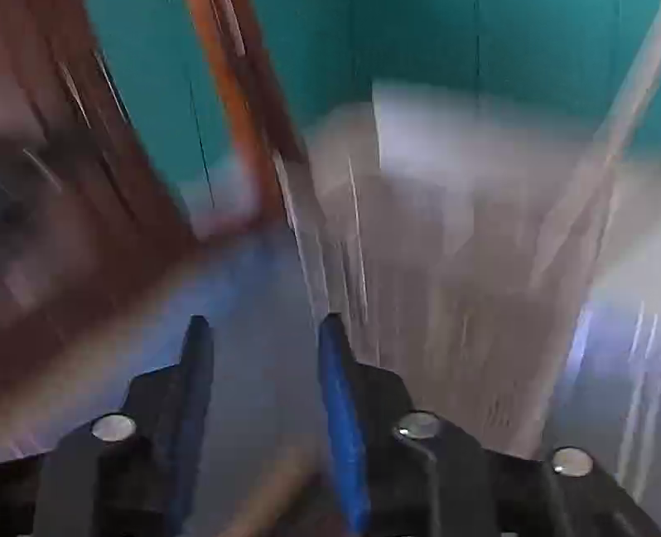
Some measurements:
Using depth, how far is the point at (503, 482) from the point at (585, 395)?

237 mm

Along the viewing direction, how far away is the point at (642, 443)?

238 mm

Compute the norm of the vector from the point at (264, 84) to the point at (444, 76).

1330 mm

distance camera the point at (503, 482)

78 mm

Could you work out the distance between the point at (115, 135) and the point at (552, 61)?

1374 mm

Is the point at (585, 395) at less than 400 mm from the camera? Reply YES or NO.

YES

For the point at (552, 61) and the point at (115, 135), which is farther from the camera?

The point at (552, 61)

